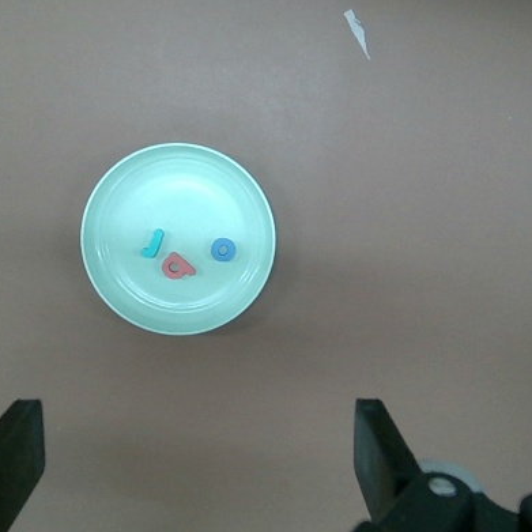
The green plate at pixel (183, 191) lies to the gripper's left.
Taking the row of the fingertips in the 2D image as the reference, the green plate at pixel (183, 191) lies above it.
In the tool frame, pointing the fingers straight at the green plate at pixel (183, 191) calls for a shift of 1.7 in left and 1.9 in up.
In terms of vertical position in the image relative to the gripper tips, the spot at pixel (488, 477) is further down.
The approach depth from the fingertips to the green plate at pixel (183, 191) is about 15.7 in.
